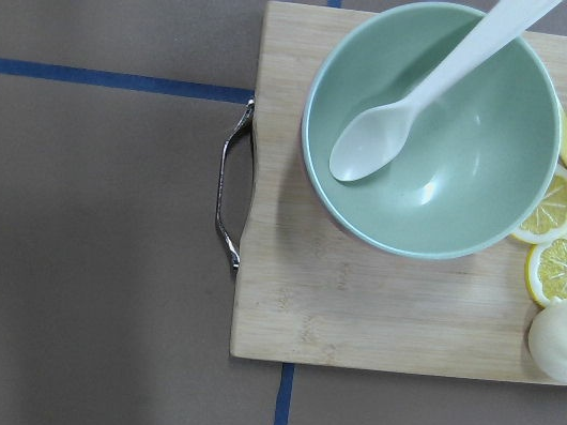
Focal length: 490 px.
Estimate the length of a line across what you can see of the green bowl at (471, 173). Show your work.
True size ≈ 13.7 cm
Edges: (325, 61), (537, 202)
Size in the image = √((537 - 325)² + (202 - 61)²) = 255 px
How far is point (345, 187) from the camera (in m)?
0.309
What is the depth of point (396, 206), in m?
0.313
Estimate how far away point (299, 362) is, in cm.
34.2
